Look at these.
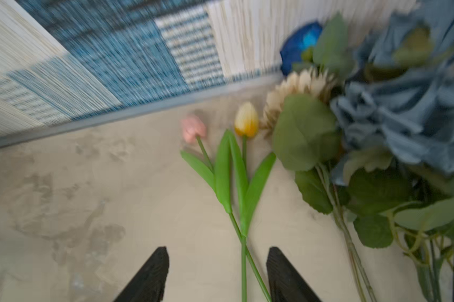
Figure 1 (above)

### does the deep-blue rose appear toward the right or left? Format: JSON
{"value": "right"}

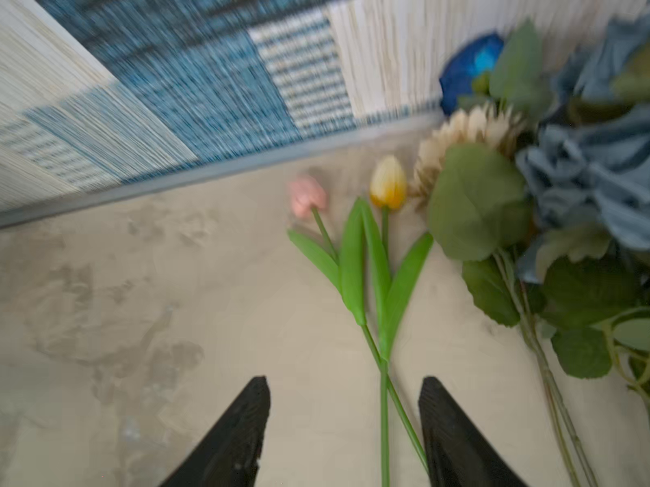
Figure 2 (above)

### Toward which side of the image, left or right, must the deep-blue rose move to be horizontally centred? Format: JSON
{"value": "left"}

